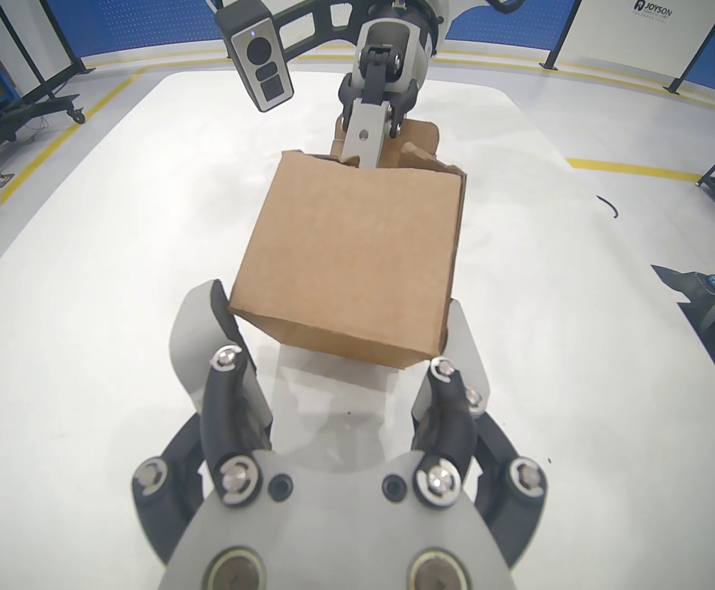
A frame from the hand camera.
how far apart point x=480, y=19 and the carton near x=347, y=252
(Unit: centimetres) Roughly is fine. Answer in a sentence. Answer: Point x=480, y=19 and the carton near x=347, y=252 are 342 cm apart.
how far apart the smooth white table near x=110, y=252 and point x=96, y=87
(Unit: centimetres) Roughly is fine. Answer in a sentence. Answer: The smooth white table near x=110, y=252 and point x=96, y=87 are 314 cm apart.
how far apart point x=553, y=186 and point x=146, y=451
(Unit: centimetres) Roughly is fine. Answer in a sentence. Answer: Point x=553, y=186 and point x=146, y=451 are 43 cm apart.
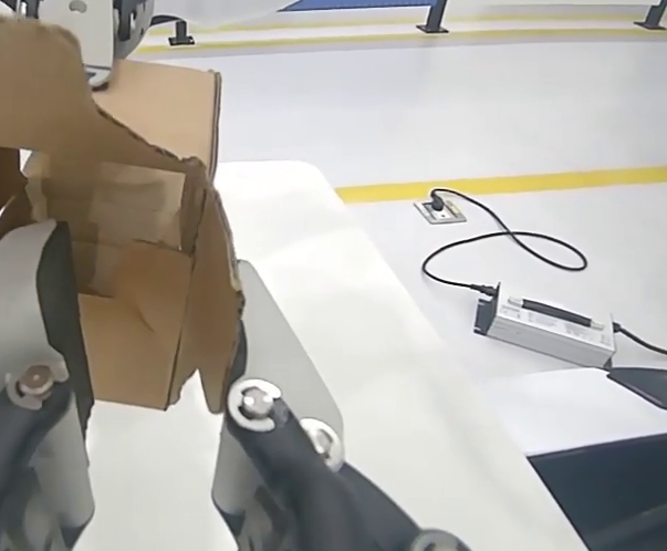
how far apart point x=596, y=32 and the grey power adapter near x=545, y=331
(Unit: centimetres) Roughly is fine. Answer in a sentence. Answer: Point x=596, y=32 and the grey power adapter near x=545, y=331 are 284 cm apart.
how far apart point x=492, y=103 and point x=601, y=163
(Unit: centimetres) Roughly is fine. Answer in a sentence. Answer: Point x=492, y=103 and point x=601, y=163 are 54 cm apart.
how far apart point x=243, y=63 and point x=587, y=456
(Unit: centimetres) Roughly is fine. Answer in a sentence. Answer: Point x=243, y=63 and point x=587, y=456 are 247 cm apart.
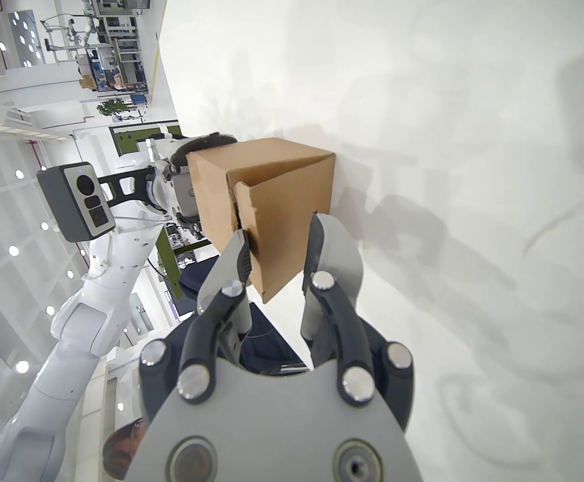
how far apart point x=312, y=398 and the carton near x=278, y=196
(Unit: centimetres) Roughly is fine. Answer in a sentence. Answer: Point x=312, y=398 and the carton near x=278, y=196 are 9 cm apart.
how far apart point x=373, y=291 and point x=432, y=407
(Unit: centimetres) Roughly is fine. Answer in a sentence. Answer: Point x=373, y=291 and point x=432, y=407 are 9 cm apart.
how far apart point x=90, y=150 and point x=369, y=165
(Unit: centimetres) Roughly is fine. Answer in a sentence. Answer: Point x=90, y=150 and point x=369, y=165 are 716 cm apart.
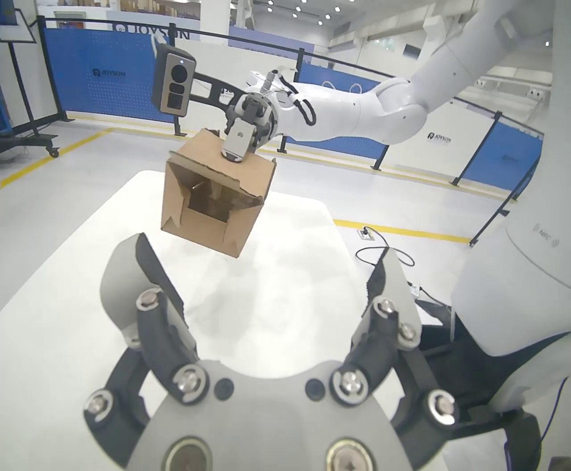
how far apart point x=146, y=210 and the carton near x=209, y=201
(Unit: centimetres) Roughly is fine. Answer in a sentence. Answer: Point x=146, y=210 and the carton near x=209, y=201 are 38 cm apart.
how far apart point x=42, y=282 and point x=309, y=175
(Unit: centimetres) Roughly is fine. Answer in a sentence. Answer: Point x=42, y=282 and point x=309, y=175 are 254 cm apart.
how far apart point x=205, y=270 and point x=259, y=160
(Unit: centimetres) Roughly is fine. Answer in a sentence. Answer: Point x=205, y=270 and point x=259, y=160 are 25 cm apart.
